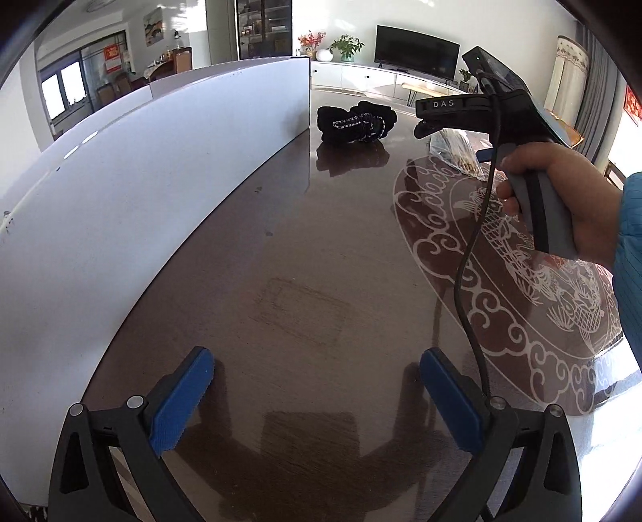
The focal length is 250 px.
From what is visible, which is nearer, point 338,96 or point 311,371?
point 311,371

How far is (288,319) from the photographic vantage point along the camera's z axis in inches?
5.08

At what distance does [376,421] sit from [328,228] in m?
0.12

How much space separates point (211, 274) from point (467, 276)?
0.17 m

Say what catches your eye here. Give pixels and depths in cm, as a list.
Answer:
- swab bag (454,149): 24.4 cm
- white board (141,193): 10.8 cm

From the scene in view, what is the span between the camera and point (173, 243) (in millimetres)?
150

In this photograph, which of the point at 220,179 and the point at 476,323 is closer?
the point at 476,323

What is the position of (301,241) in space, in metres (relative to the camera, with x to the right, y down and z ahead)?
(-0.008, -0.024, 0.161)

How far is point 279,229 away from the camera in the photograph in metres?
0.17

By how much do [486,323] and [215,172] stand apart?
214mm

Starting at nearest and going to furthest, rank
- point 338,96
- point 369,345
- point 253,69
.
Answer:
point 369,345, point 253,69, point 338,96

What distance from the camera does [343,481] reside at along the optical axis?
8.1 cm

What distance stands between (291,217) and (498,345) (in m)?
0.17

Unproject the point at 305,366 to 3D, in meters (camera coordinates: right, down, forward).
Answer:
(-0.004, 0.042, 0.114)

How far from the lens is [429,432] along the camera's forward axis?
0.09m

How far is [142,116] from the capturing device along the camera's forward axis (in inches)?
3.32

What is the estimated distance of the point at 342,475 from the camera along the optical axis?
0.08 meters

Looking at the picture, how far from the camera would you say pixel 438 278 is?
0.14 meters
